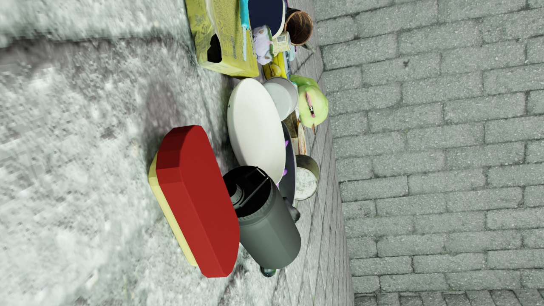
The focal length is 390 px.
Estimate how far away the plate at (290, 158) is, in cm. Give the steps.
Opposite edges: (285, 124), (284, 197)
Actual size across the line of sight ≈ 15.1 cm
Size in the image = √((285 − 284)² + (197 − 124)²) = 73 px
Depth = focal length × actual size ÷ size in the image = 390 × 15.1 ÷ 73 = 80.7 cm
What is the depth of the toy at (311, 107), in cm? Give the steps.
Opposite edges: (300, 75), (314, 132)
Actual size across the line of sight ≈ 16.4 cm
Size in the image = √((314 − 300)² + (132 − 75)²) = 59 px
Depth = focal length × actual size ÷ size in the image = 390 × 16.4 ÷ 59 = 108.4 cm
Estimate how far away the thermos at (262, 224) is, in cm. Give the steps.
Opposite edges: (240, 166), (281, 268)
Actual size across the line of sight ≈ 15.8 cm
Size in the image = √((281 − 240)² + (268 − 166)²) = 110 px
Depth = focal length × actual size ÷ size in the image = 390 × 15.8 ÷ 110 = 56.0 cm
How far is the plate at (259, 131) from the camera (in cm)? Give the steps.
Opposite edges: (256, 80), (274, 182)
Actual size across the line of sight ≈ 17.1 cm
Size in the image = √((274 − 256)² + (182 − 80)²) = 104 px
Depth = focal length × actual size ÷ size in the image = 390 × 17.1 ÷ 104 = 64.1 cm
